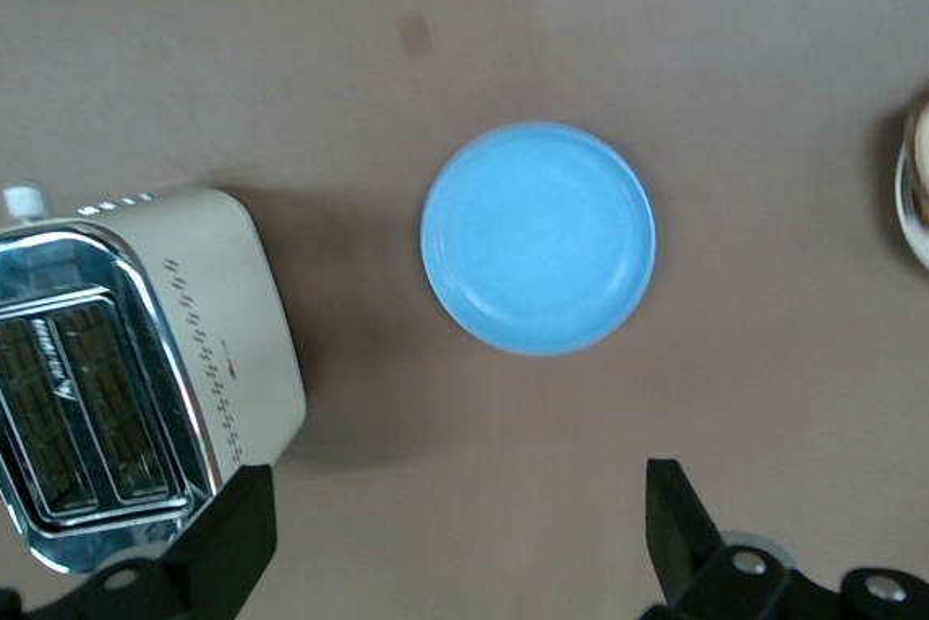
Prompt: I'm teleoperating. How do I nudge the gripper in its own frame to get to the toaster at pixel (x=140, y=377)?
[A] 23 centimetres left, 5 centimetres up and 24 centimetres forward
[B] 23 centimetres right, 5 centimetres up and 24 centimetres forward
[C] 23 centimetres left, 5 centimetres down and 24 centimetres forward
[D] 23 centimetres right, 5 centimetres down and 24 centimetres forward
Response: C

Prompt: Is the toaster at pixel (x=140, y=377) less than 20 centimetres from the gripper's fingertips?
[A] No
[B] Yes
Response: A

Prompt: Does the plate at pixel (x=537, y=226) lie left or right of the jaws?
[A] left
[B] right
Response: B

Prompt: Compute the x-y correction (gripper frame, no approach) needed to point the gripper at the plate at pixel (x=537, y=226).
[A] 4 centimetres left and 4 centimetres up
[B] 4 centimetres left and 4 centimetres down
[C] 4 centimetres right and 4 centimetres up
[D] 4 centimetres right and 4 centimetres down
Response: C

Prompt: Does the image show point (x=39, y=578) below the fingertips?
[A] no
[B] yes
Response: B

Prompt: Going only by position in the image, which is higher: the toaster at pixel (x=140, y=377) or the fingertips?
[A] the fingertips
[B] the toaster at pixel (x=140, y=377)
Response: B

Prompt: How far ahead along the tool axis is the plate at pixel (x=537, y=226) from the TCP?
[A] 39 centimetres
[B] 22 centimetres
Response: A

